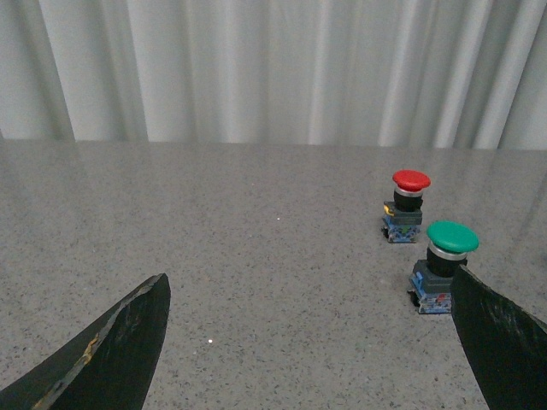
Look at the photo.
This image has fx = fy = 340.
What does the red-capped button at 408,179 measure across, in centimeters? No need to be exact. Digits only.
4
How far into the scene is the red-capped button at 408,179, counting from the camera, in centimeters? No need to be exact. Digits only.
36
